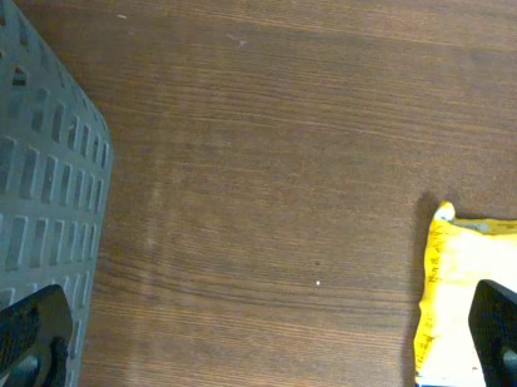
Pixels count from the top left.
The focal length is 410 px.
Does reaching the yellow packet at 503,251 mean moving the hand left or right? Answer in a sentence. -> The lateral correction needed for the yellow packet at 503,251 is to the right.
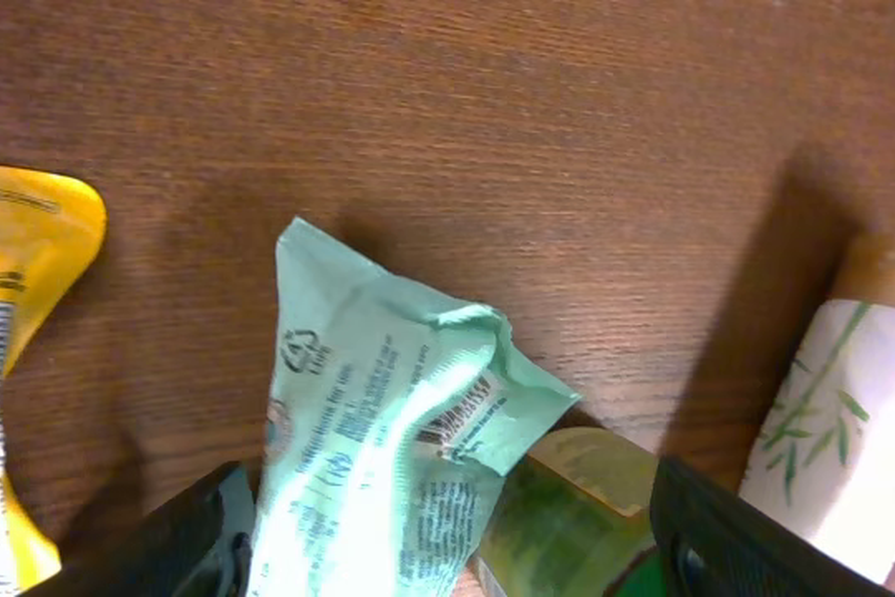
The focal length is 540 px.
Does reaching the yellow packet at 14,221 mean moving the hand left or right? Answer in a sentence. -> The lateral correction needed for the yellow packet at 14,221 is to the left.
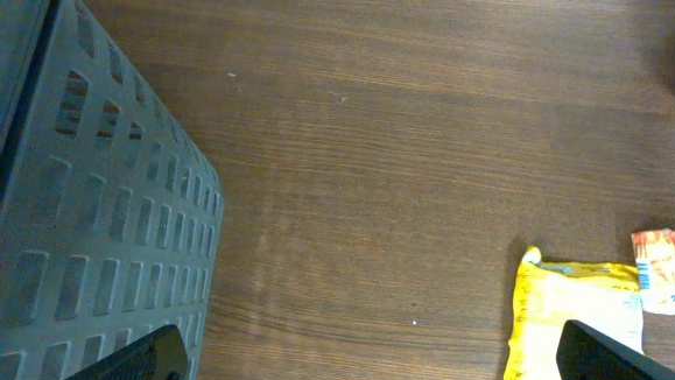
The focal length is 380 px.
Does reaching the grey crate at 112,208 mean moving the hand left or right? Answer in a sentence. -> The lateral correction needed for the grey crate at 112,208 is to the left.
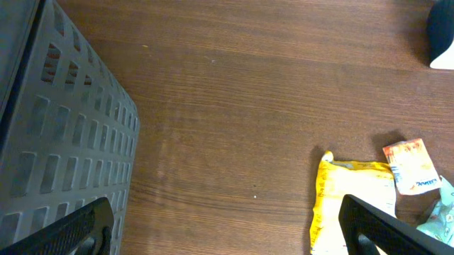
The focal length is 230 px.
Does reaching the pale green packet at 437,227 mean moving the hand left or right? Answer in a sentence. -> The lateral correction needed for the pale green packet at 437,227 is to the right.
